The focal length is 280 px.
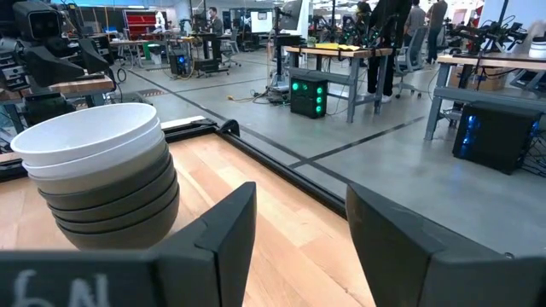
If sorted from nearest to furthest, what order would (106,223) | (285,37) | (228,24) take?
1. (106,223)
2. (285,37)
3. (228,24)

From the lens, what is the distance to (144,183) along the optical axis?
29.6 centimetres

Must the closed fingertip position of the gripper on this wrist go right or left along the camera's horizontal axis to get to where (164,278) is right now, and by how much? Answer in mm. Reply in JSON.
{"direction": "left", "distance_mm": 26}

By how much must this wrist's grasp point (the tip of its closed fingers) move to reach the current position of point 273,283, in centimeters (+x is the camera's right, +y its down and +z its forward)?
(-0.9, 14.1, 22.2)

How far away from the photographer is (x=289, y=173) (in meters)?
0.55

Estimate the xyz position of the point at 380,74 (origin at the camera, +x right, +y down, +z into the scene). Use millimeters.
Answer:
(1539, -1108, 3900)

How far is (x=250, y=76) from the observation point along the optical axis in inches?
246.69

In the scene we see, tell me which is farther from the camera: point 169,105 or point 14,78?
point 169,105

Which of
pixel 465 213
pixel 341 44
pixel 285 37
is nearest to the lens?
pixel 465 213

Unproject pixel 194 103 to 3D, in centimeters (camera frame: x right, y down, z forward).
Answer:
(-130.5, -81.4, 458.4)

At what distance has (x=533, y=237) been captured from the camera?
5.522 feet

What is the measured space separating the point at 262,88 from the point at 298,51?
164.7 cm

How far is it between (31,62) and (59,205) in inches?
11.33

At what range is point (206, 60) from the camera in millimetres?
6201

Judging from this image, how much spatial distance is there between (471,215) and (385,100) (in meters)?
3.04

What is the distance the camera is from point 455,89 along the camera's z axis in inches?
105.96

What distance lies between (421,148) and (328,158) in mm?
1028

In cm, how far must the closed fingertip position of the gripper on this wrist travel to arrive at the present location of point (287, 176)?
44.4

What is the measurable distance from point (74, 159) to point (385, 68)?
13.757 feet

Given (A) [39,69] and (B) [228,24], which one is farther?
(B) [228,24]

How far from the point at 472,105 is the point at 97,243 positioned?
3018 millimetres

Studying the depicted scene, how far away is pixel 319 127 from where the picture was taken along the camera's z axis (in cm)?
355.6

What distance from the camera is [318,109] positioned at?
3880 millimetres

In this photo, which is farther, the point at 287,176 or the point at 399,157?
the point at 399,157

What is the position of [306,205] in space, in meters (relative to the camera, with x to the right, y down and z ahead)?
(0.060, 0.091, 0.476)

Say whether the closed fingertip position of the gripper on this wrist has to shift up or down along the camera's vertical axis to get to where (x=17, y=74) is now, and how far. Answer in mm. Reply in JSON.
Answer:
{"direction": "up", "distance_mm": 137}

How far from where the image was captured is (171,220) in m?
0.35
